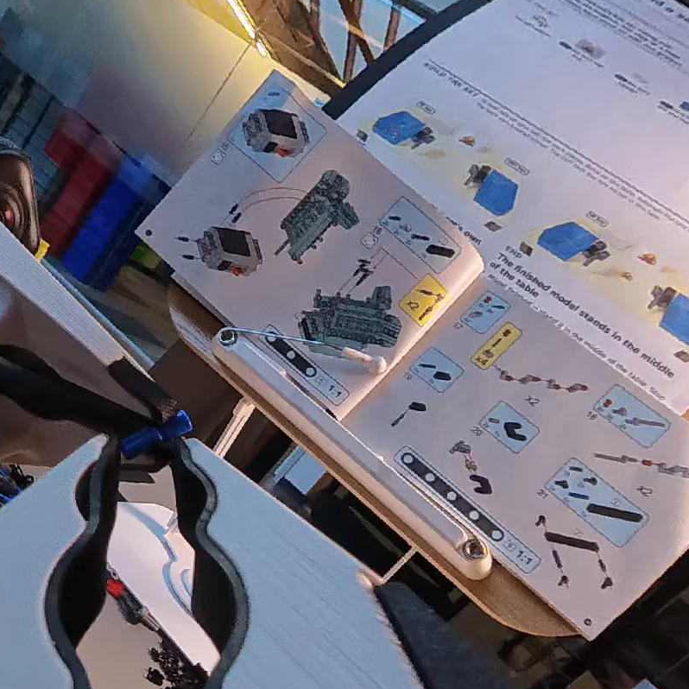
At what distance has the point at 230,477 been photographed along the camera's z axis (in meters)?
0.117

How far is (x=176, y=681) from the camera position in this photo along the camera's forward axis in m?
0.358

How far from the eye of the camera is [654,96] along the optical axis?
58.8 centimetres

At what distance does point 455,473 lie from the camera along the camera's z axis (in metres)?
0.422

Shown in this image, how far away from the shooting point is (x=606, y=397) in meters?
0.450

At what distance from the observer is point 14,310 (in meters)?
0.145
